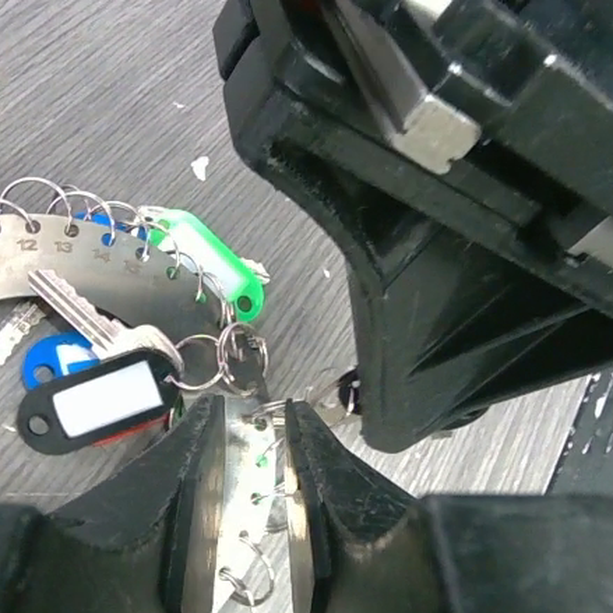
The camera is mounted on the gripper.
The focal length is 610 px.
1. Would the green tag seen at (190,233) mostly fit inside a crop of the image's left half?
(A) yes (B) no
A
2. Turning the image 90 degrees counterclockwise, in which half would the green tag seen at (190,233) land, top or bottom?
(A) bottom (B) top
A
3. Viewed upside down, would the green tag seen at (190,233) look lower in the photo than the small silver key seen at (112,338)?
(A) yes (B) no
A
